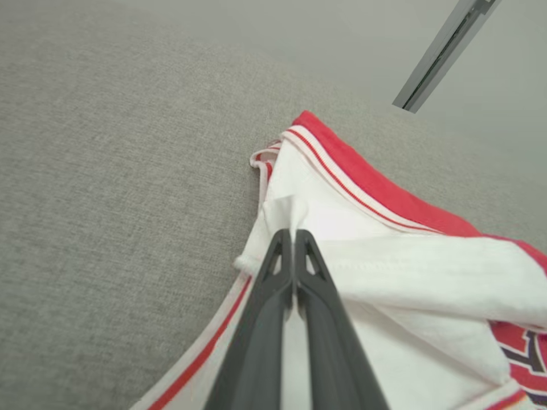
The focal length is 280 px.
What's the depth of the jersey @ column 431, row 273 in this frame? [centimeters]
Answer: 11.1 cm
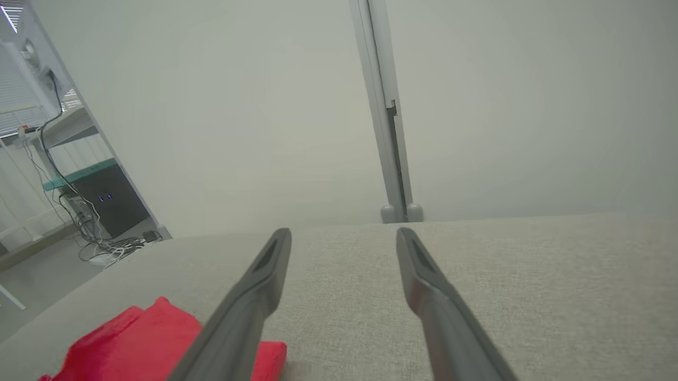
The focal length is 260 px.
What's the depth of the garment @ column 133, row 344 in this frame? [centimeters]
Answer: 24.5 cm
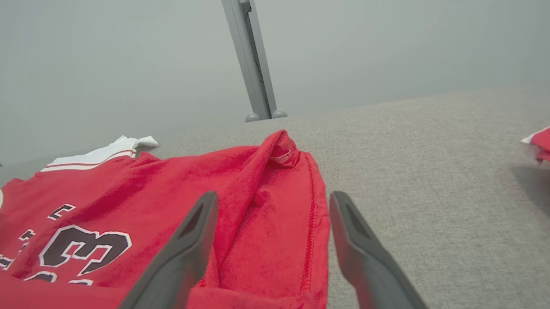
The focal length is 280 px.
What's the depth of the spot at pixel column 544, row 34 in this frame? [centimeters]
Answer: 57.1 cm
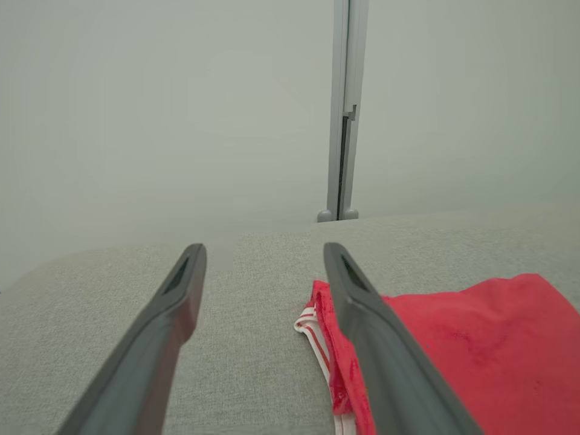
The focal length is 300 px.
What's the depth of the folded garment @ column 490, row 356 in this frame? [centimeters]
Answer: 19.6 cm
